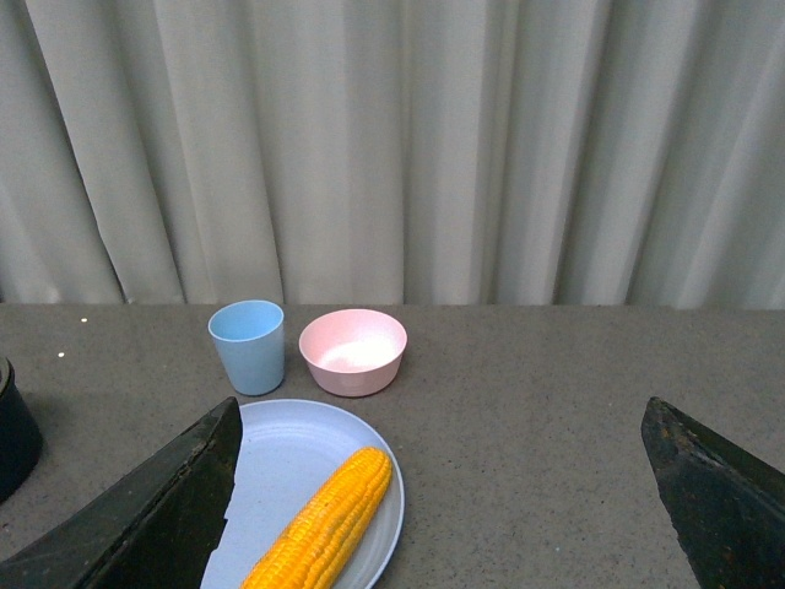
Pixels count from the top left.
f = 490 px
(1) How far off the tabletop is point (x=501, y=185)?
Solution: It's 165 mm up.
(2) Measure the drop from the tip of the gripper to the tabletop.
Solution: The tips are 287 mm up.
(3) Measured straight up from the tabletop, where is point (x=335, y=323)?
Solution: Its height is 32 mm.
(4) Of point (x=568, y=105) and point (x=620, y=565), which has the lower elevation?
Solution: It's point (x=620, y=565).
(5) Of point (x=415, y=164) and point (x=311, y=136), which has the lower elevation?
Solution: It's point (x=415, y=164).
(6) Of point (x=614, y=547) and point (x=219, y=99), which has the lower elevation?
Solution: Point (x=614, y=547) is lower.
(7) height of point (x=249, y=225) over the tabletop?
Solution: Its height is 125 mm.
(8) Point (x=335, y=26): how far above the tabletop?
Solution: It's 354 mm up.
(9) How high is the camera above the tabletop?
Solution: It's 356 mm up.
